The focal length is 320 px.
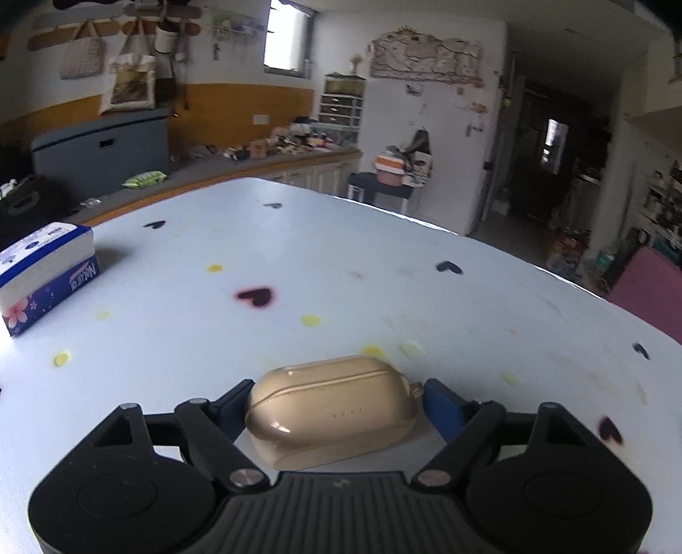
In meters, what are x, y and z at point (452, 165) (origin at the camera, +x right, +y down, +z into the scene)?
(0.895, -1.172, 2.268)

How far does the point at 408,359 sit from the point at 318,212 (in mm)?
281

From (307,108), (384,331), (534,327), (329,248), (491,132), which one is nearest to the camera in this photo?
(384,331)

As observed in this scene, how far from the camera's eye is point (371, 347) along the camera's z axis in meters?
0.21

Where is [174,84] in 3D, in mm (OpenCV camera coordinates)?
(-1027, -1398, 1391)

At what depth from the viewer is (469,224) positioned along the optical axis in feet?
7.96

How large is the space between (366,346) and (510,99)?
3.22 metres

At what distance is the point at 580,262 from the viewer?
2.02 m

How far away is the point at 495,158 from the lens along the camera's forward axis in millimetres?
2483

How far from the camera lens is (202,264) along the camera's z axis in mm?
278

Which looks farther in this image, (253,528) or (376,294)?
(376,294)

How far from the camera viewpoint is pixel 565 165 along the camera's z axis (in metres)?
3.01

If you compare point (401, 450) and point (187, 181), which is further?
point (187, 181)

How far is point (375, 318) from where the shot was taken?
239 mm

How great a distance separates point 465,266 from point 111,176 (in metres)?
1.55

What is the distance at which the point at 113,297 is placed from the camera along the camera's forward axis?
222 millimetres

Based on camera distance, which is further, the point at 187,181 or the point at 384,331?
the point at 187,181

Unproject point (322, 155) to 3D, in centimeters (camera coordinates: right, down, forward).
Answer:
(-13.8, -113.1, 212.7)

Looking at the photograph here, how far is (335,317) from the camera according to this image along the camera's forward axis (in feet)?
0.77

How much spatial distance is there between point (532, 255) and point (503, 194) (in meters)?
1.43

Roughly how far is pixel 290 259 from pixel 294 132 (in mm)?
2562

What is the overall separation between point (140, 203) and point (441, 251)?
126.9 cm

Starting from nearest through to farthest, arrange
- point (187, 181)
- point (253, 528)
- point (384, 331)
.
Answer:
point (253, 528), point (384, 331), point (187, 181)
